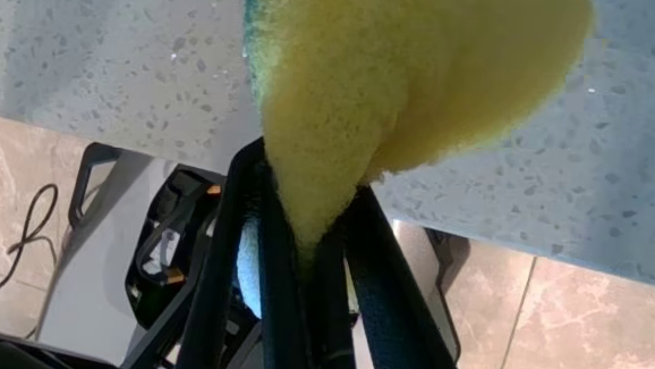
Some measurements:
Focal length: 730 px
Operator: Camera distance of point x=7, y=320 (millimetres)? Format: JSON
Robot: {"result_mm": 1532}
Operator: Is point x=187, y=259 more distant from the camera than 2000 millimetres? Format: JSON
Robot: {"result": false}
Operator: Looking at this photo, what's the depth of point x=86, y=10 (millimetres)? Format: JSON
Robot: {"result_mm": 257}
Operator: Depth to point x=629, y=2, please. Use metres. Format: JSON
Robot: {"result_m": 0.210}
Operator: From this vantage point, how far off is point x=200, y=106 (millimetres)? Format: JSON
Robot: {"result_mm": 256}
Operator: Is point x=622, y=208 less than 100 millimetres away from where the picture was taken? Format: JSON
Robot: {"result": false}
